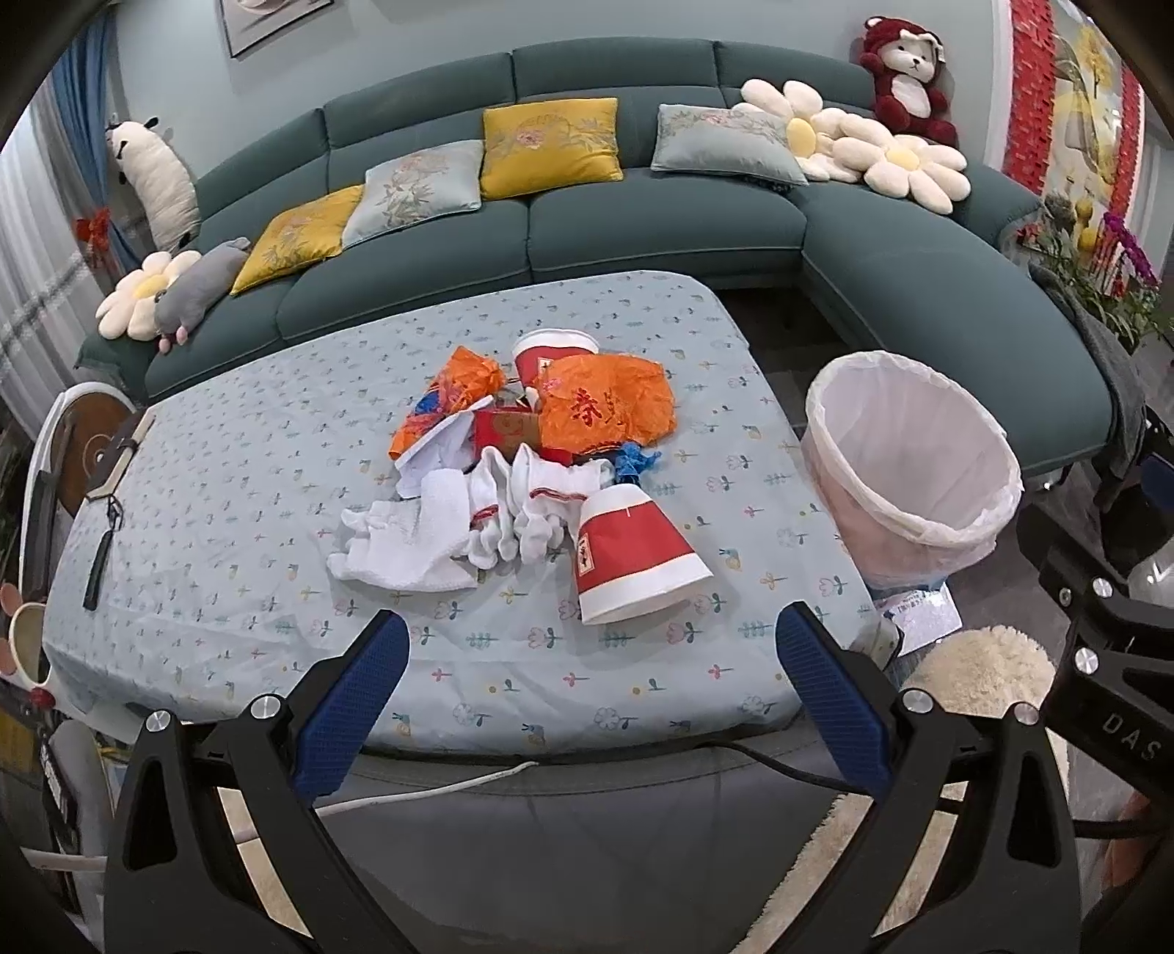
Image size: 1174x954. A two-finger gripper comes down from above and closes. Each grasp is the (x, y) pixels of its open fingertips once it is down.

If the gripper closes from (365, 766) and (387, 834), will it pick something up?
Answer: Yes

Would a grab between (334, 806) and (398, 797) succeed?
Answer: No

